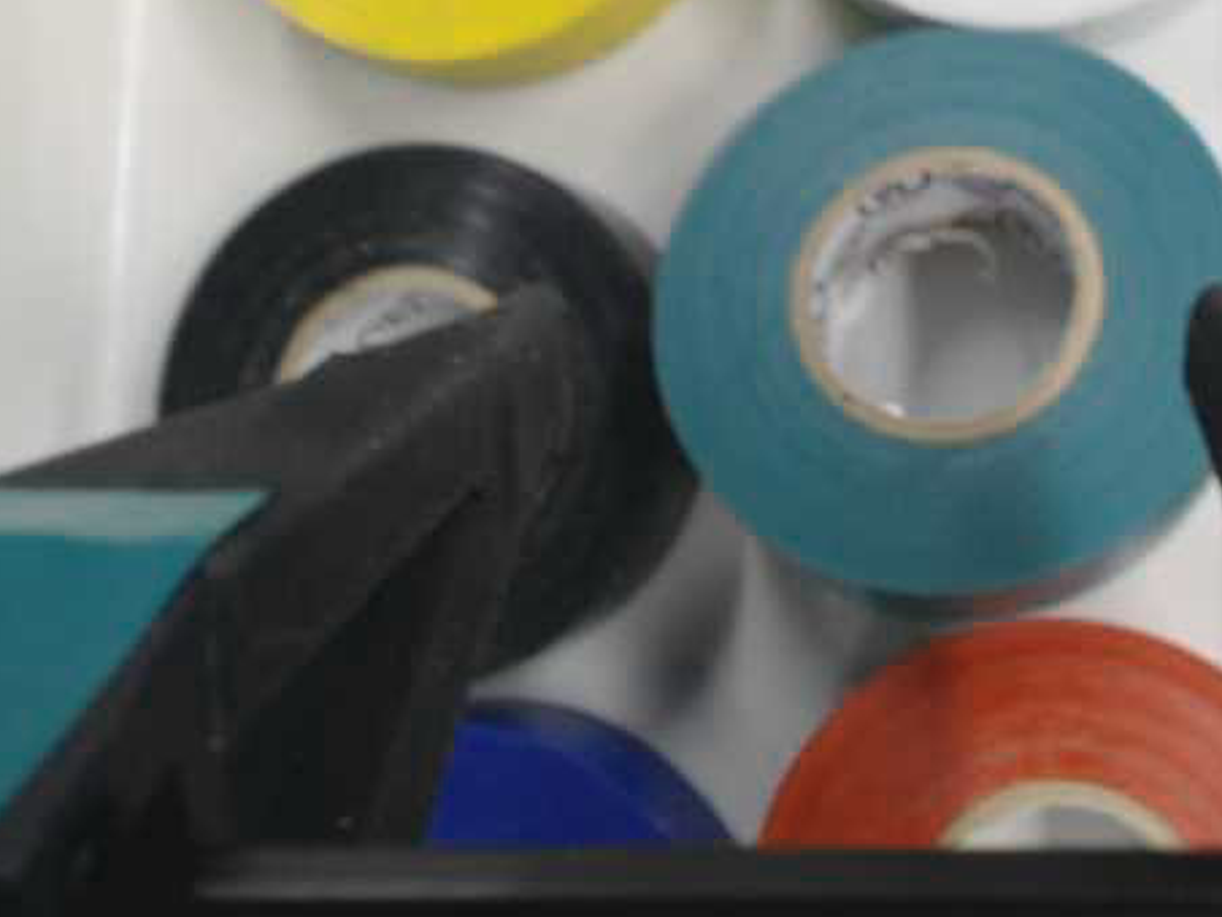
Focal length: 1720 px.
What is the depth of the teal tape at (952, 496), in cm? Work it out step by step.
True size ≈ 6.9 cm
Edges: (886, 592), (1004, 34)
Size in pixels = √((1004 − 886)² + (592 − 34)²) = 570 px
Distance from the camera = focal length × true size / size in pixels = 1720 × 6.9 / 570 = 20.8 cm
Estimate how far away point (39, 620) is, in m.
0.09
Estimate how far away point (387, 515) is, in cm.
12.1
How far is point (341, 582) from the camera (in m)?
0.11
